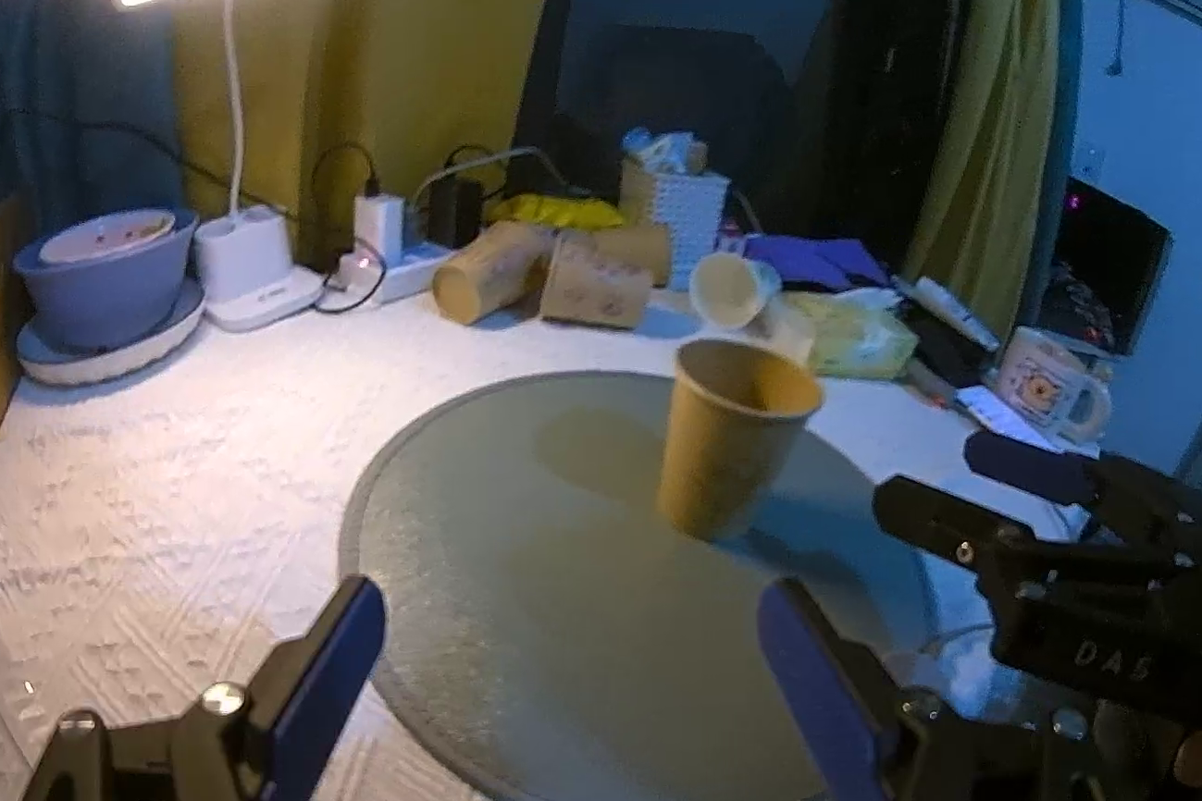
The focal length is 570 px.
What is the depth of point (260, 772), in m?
0.062
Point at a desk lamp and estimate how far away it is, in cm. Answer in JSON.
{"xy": [254, 285], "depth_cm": 42.2}
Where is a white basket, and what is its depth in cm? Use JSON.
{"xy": [681, 202], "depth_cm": 57.2}
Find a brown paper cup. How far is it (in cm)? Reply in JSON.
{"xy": [743, 456], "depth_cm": 23.7}
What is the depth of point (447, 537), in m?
0.256
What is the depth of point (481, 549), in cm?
25.3
